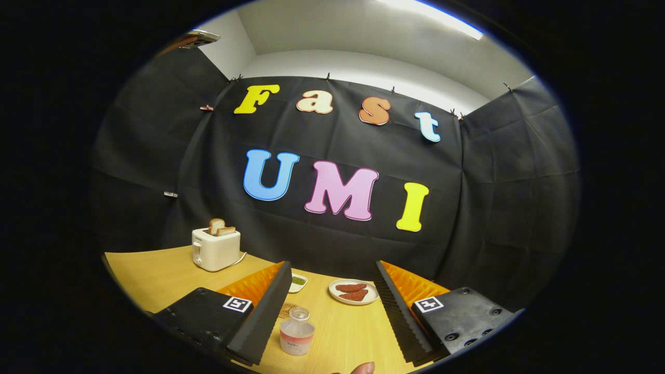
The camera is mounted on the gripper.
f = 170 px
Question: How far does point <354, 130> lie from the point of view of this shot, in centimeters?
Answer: 90.6 centimeters

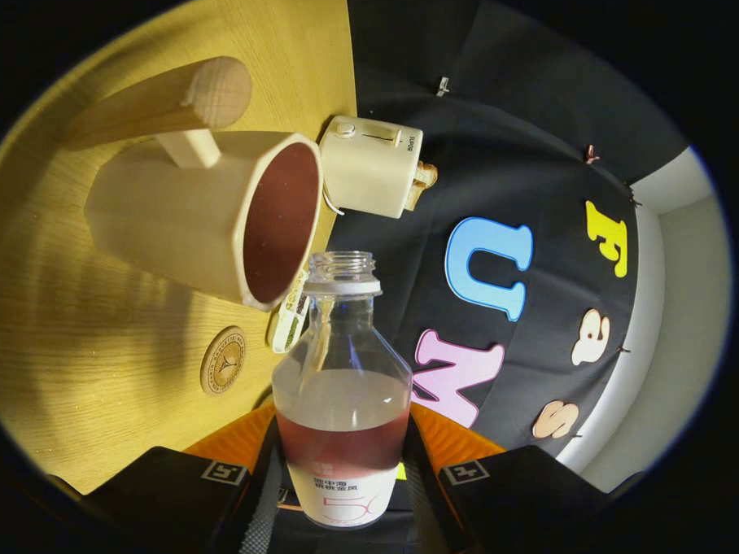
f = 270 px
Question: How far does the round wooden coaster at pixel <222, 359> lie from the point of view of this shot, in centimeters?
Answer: 22.2 centimeters

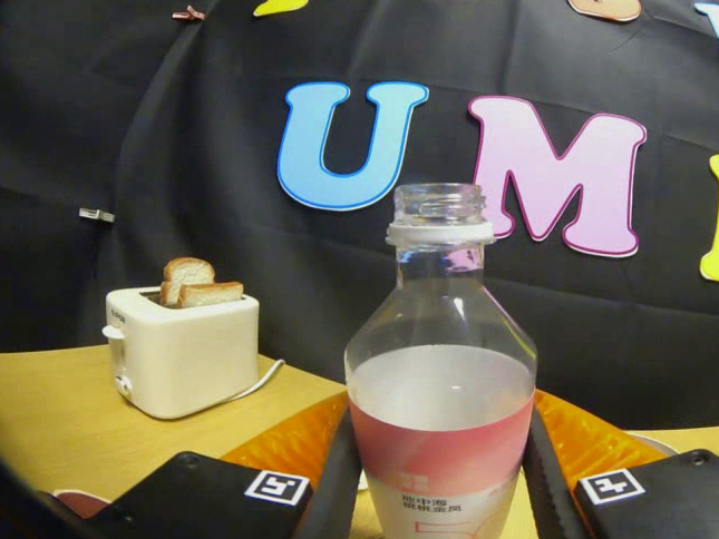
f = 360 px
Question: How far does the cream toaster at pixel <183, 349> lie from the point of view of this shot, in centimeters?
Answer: 40.7 centimeters

